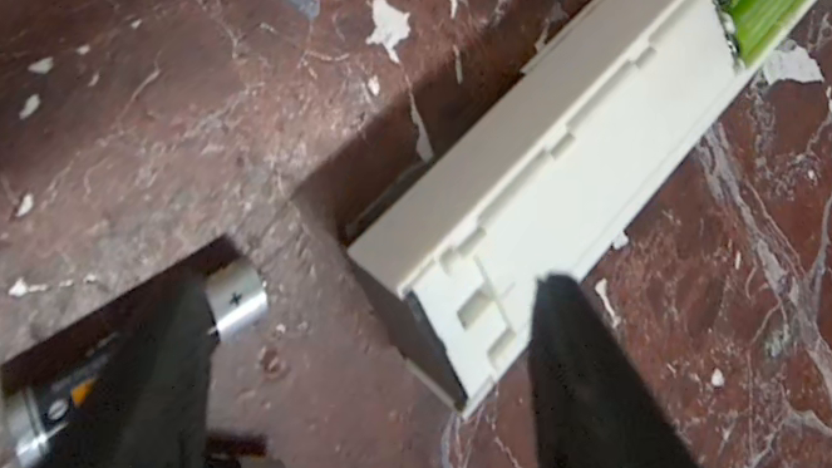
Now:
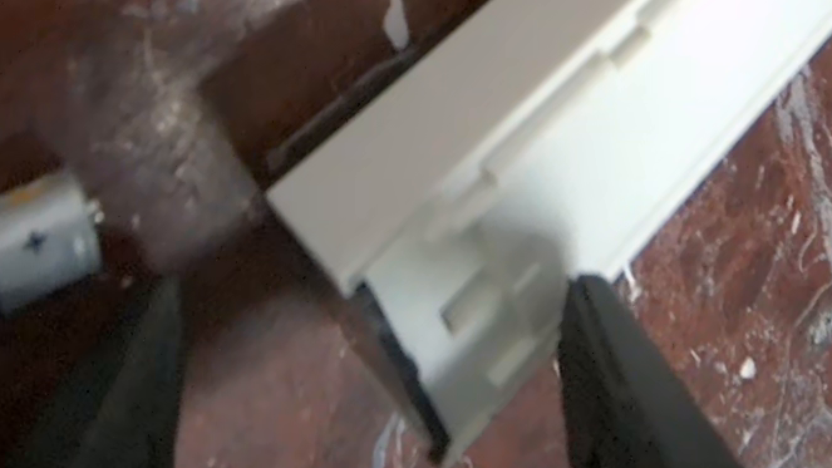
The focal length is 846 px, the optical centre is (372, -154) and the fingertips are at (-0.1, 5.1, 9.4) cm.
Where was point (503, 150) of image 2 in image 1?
[487, 213]
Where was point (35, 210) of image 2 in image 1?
[232, 281]
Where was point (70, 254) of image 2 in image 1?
[255, 303]
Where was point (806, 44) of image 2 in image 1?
[693, 131]
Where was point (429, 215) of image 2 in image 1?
[445, 256]
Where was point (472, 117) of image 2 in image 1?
[466, 195]
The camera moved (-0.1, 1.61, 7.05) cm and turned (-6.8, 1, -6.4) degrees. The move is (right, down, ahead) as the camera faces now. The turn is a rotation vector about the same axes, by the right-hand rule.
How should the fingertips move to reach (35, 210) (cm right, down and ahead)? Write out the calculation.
Same point in image 1: (232, 281)
Lens distortion: small
With the camera's turn undone = (232, 281) rotated by (6.8, -1, 6.4) degrees = (184, 144)
Parallax in x = 184 - 35 = 149 px
Pixels from centre = 184 - 372 = -188 px
Depth = (focal length · move right - pixels from centre · move ahead) / parallax = (846 · (-0.1) - (-188) · 7.05) / 149 = (-84.6 - (-1325.4)) / 149 = 1240.8 / 149 = 8.3 cm
Right of the camera ≈ -3.3 cm
Down from the camera ≈ 3.4 cm
Offset = (right, down, depth) - fingertips = (-3.3, 3.4, 8.3) - (-0.1, 5.1, 9.4) = (-3.2, -1.7, -1.1) cm
Between the fingers? no
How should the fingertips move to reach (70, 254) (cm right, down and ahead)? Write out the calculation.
Same point in image 1: (255, 303)
Lens distortion: small
With the camera's turn undone = (255, 303) rotated by (6.8, -1, 6.4) degrees = (204, 166)
Parallax in x = 204 - 70 = 134 px
Pixels from centre = 204 - 372 = -168 px
Depth = (focal length · move right - pixels from centre · move ahead) / parallax = (846 · (-0.1) - (-168) · 7.05) / 134 = (-84.6 - (-1184.4)) / 134 = 1099.8 / 134 = 8.2 cm
Right of the camera ≈ -2.9 cm
Down from the camera ≈ 3.7 cm
Offset = (right, down, depth) - fingertips = (-2.9, 3.7, 8.2) - (-0.1, 5.1, 9.4) = (-2.8, -1.4, -1.2) cm
Between the fingers? maybe
